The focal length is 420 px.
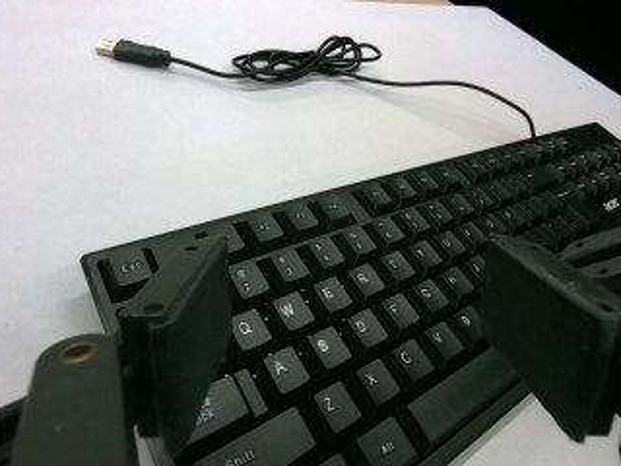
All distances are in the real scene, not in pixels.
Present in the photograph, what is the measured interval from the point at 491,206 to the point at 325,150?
0.109 m

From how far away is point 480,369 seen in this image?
17.0 centimetres

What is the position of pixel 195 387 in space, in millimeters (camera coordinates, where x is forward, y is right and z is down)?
(78, -21, 29)

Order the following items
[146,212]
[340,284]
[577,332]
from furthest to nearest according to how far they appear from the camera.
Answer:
1. [146,212]
2. [340,284]
3. [577,332]

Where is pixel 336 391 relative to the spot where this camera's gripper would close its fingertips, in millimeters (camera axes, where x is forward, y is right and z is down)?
(34, -4, 48)

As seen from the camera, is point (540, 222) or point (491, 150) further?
point (491, 150)

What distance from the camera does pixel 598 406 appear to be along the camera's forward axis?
2.69 inches

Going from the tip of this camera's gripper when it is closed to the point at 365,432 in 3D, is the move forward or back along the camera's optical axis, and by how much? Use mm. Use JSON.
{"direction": "forward", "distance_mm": 32}

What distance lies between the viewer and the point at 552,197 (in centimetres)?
26.6

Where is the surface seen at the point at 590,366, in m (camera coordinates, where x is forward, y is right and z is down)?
(0.067, 0.046, 0.022)

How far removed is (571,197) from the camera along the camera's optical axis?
0.898ft

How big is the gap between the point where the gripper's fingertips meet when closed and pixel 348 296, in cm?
6.4

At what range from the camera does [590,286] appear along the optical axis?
74 mm

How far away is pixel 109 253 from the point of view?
162 mm

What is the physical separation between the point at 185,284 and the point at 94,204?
0.147 metres

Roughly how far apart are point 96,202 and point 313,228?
0.338ft

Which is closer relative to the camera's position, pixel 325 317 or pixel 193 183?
pixel 325 317

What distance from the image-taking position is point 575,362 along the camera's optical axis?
71mm

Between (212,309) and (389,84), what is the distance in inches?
12.06

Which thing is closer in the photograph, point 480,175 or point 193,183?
point 193,183

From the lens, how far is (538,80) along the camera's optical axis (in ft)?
1.528

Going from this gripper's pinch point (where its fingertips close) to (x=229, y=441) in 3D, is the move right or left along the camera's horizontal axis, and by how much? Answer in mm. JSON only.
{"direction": "left", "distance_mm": 39}

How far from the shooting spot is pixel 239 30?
0.359 m

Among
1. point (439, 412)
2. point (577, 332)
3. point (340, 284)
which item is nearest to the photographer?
point (577, 332)

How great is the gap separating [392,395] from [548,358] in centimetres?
8.3

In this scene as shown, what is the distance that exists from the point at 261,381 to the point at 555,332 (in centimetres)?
10.1

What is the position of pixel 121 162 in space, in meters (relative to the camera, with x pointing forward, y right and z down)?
(0.222, -0.098, -0.037)
